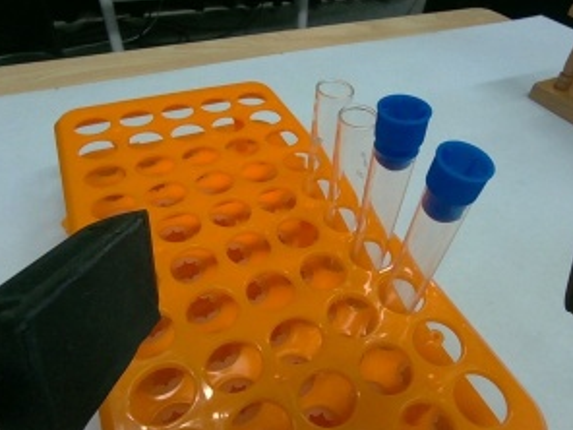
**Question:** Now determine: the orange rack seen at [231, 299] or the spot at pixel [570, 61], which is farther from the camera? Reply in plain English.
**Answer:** Checking the orange rack seen at [231, 299] against the spot at pixel [570, 61], the farther from the camera turns out to be the spot at pixel [570, 61].

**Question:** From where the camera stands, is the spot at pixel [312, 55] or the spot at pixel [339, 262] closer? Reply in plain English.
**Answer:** Of the two, the spot at pixel [312, 55] and the spot at pixel [339, 262], the one nearest the camera is the spot at pixel [339, 262].

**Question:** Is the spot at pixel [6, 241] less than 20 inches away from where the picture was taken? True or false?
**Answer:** True

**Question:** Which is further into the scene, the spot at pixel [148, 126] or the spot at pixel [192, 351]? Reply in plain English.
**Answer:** In this photo, of the spot at pixel [148, 126] and the spot at pixel [192, 351], the more distant one is the spot at pixel [148, 126].

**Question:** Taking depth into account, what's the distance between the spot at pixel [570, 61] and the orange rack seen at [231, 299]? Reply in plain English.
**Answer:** The distance of the spot at pixel [570, 61] from the orange rack seen at [231, 299] is about 14.5 inches.

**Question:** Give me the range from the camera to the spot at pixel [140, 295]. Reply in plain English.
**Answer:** The estimated depth of the spot at pixel [140, 295] from the camera is 3.2 inches.

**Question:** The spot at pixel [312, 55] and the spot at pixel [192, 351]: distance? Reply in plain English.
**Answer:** The distance from the spot at pixel [312, 55] to the spot at pixel [192, 351] is 13.7 inches.

